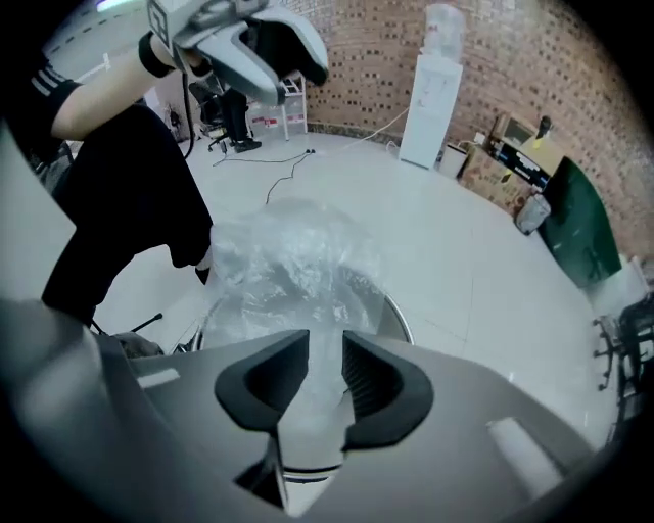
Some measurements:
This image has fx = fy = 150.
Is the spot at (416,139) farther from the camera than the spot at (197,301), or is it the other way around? the spot at (416,139)
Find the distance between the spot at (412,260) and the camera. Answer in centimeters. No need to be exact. 55 centimeters
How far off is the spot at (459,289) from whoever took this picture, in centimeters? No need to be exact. 47 centimeters
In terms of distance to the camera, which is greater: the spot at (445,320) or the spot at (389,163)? the spot at (389,163)
